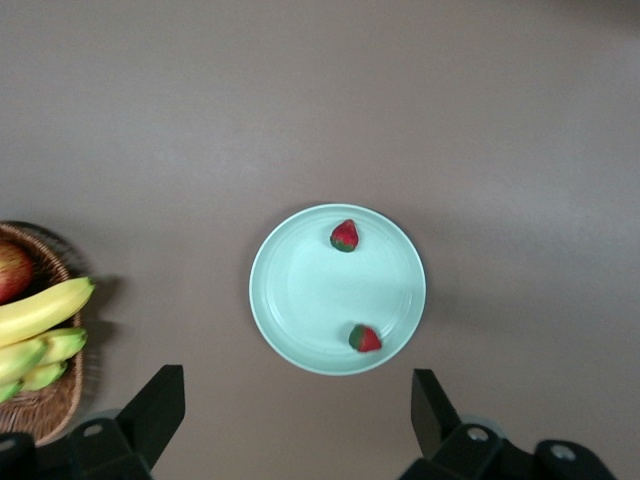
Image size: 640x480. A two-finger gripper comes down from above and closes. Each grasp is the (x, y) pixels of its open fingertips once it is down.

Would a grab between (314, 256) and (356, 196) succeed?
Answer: No

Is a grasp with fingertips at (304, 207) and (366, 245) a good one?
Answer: No

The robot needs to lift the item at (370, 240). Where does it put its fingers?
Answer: [[332, 190], [337, 262]]

